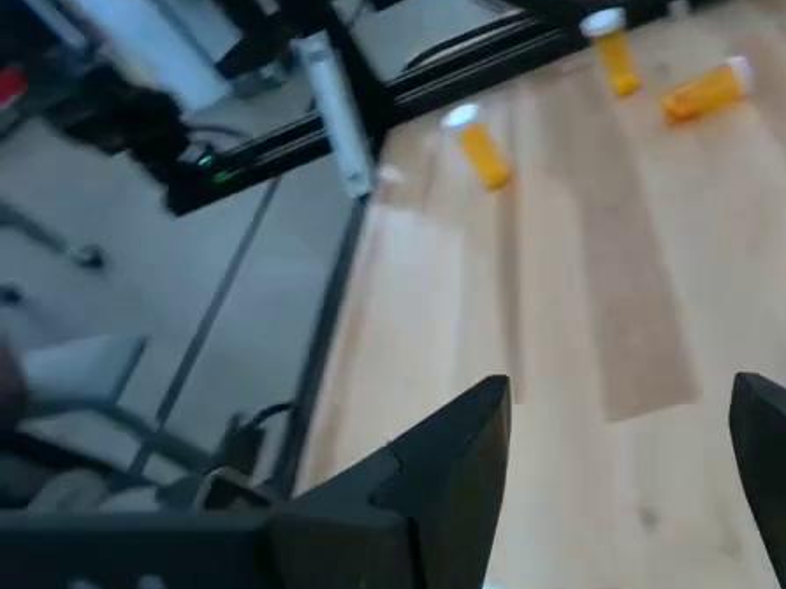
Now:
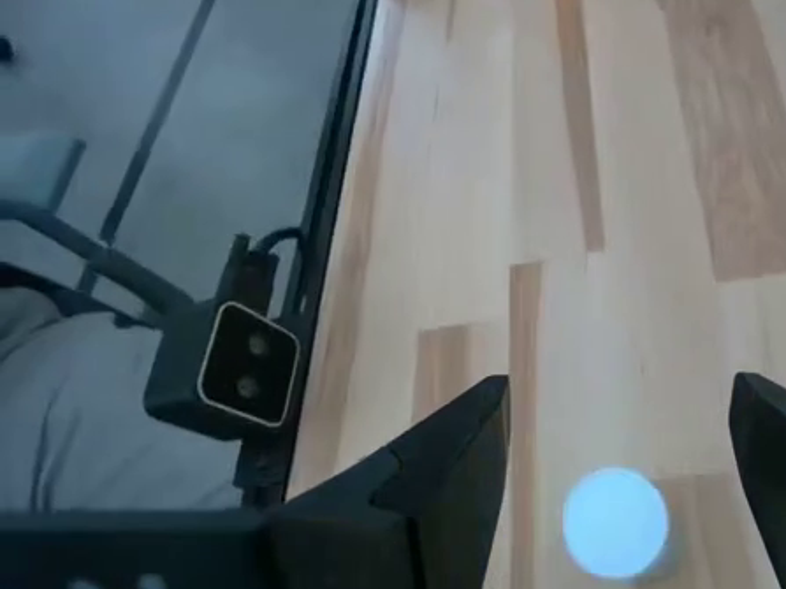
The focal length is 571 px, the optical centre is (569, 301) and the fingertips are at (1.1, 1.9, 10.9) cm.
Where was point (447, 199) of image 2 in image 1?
[407, 367]
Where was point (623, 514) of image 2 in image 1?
out of view
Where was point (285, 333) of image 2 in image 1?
[263, 496]
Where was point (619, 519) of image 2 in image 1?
out of view
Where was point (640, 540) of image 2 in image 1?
out of view
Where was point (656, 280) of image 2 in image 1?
[560, 425]
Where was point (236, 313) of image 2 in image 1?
[223, 480]
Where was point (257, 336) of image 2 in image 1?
[241, 498]
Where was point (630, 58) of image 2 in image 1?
[550, 244]
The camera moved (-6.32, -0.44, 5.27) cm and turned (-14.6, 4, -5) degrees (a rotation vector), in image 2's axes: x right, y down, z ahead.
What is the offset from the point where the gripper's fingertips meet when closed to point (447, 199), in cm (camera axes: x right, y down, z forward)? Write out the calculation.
Same point in image 1: (407, 367)
Lens distortion: small
Without the rotation = (407, 367) rotated by (14.6, -4, 5) degrees = (363, 204)
Shift in x = 363 - 447 = -84 px
Pixels from centre = 363 - 569 = -206 px
Depth = (focal length * move right - pixels from centre * move ahead) / shift = (571 * (-6.32) - (-206) * 5.27) / (-84) = (-3608.72 - (-1085.62)) / (-84) = -2523.1 / (-84) = 30.0 cm
Right of the camera = (x - centre x) * depth / focal length = (447 - 569) * 30.0 / 571 = -6.4 cm
Down from the camera = (y - centre y) * depth / focal length = (199 - 301) * 30.0 / 571 = -5.4 cm
From the fingertips = (right, down, depth) - fingertips = (-6.4, -5.4, 30.0) - (1.1, 1.9, 10.9) = (-7.5, -7.3, 19.1) cm
Between the fingers? no
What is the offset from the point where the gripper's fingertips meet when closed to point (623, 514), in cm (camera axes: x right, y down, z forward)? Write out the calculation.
Same point in image 1: out of view, so can't triangulate
Estimated depth ≈ 14.1 cm
Right of the camera = (x - centre x) * depth / focal length = (623 - 569) * 14.1 / 571 = 1.3 cm
Down from the camera = (y - centre y) * depth / focal length = (514 - 301) * 14.1 / 571 = 5.3 cm
From the fingertips = (right, down, depth) - fingertips = (1.3, 5.3, 14.1) - (1.1, 1.9, 10.9) = (0.2, 3.4, 3.2) cm
Between the fingers? no
